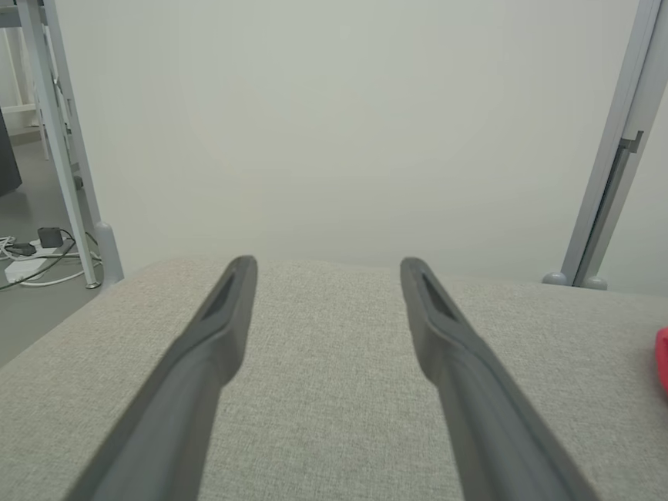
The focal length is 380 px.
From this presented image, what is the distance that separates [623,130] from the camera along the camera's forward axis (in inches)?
23.17

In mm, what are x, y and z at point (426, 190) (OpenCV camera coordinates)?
(170, -110, 694)

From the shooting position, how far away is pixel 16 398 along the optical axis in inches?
10.86

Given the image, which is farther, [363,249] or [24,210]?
[24,210]

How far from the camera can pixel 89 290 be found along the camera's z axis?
115.4 centimetres

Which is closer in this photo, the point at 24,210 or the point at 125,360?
the point at 125,360

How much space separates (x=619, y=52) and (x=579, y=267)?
37.0 centimetres

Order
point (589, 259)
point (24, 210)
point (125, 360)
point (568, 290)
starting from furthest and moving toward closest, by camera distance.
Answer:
point (24, 210), point (589, 259), point (568, 290), point (125, 360)

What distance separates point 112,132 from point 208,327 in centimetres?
87.1

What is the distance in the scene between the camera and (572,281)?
713 mm

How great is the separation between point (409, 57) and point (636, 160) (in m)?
0.407

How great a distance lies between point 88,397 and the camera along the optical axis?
271mm

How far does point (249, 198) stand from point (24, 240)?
1.094m

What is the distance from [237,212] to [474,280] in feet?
1.741

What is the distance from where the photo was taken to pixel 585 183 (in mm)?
629

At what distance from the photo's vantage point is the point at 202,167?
30.53 inches

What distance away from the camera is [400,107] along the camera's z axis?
25.20 inches

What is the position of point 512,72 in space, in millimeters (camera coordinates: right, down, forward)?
(280, -280, 580)

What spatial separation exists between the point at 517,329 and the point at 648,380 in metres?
0.098

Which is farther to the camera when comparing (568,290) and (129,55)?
(129,55)

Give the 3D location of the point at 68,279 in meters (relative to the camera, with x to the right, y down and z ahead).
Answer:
(-0.843, 0.091, 1.202)

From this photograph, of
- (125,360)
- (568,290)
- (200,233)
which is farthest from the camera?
(200,233)

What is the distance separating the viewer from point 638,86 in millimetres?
559
